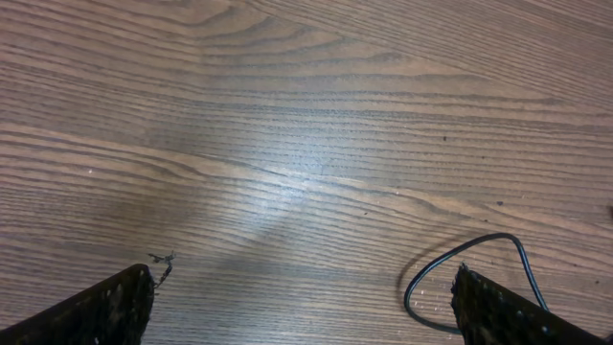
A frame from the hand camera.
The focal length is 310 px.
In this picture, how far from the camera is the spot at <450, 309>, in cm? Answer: Close to 26.9 cm.
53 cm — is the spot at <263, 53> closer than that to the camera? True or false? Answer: true
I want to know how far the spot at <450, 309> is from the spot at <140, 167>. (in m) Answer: ~0.276 m
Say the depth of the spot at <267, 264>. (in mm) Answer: Somewhere near 234 mm.
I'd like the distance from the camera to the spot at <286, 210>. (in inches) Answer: Somewhere near 9.5 in.
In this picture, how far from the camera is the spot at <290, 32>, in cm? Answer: It's roughly 25.2 cm from the lens.
